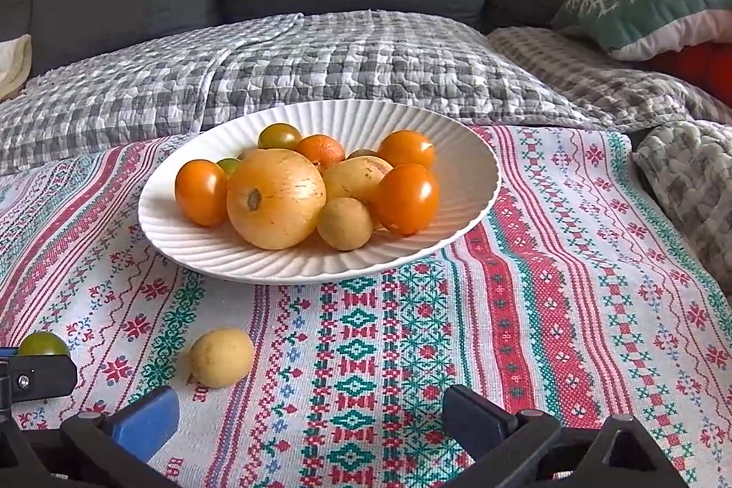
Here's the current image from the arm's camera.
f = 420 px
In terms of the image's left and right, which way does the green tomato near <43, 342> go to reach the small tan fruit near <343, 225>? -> right
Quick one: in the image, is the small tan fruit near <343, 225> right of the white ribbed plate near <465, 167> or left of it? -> left
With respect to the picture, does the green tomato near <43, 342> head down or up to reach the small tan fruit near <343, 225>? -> up
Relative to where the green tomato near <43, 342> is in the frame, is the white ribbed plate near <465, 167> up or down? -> up
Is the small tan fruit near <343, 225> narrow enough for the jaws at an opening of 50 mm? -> Yes.
